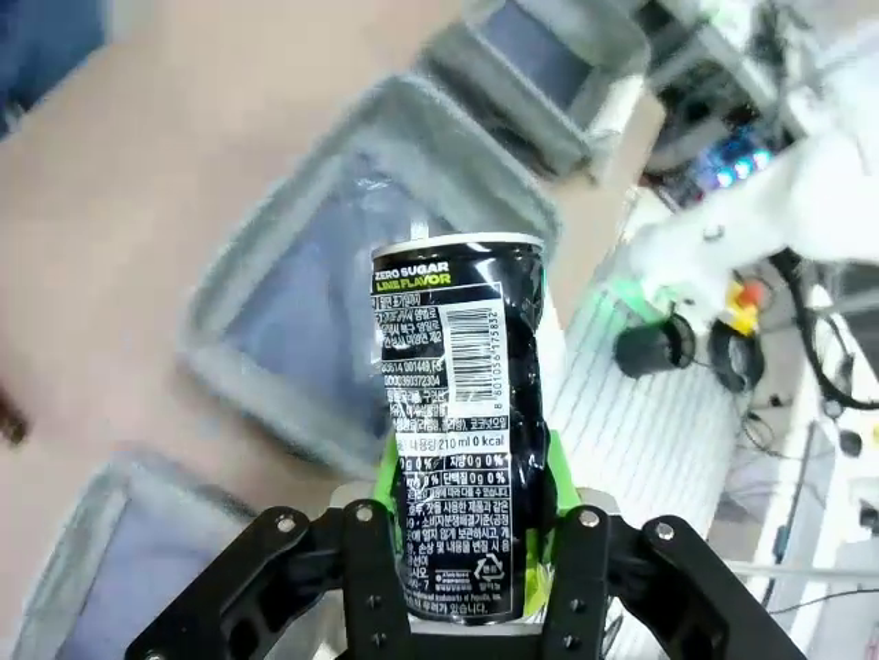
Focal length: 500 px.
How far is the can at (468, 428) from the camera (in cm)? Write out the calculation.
True span ≈ 4.2 cm
Opposite edges: (394, 431), (545, 426)
Span in pixels = √((545 − 394)² + (431 − 426)²) = 151 px
Depth = focal length × true span / span in pixels = 500 × 4.2 / 151 = 13.9 cm
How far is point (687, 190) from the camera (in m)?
2.018
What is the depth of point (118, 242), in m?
0.369
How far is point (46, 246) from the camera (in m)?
0.340
